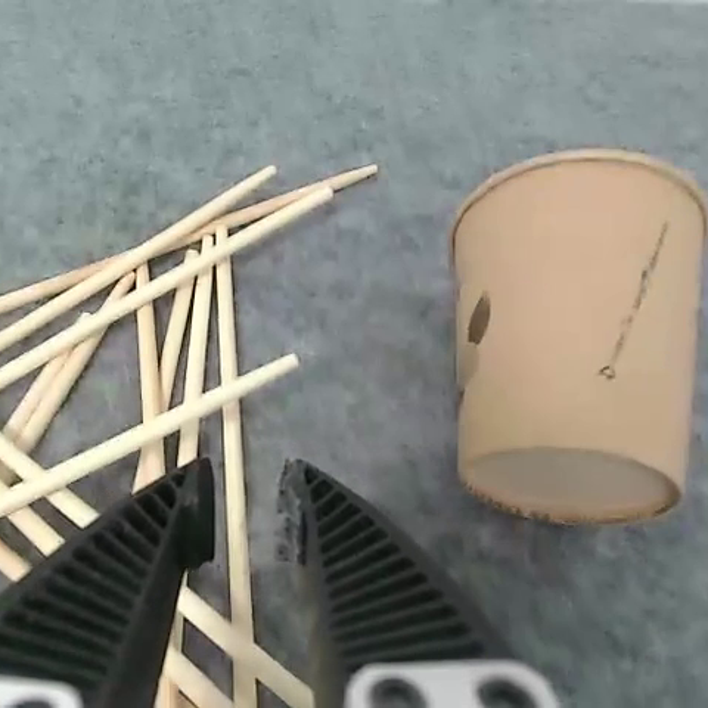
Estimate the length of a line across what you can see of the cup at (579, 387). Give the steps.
True span ≈ 9.8 cm
Opposite edges: (579, 149), (579, 522)
Apparent span = 522 - 149 = 373 px
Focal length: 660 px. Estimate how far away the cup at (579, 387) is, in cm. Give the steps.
Distance from the camera = focal length · true span / apparent span = 660 · 9.8 / 373 = 17.3 cm
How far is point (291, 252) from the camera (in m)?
0.24
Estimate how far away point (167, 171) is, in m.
0.27
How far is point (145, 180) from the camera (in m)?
0.27
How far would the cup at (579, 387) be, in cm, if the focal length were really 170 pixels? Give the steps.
Distance from the camera = focal length · true span / apparent span = 170 · 9.8 / 373 = 4.5 cm
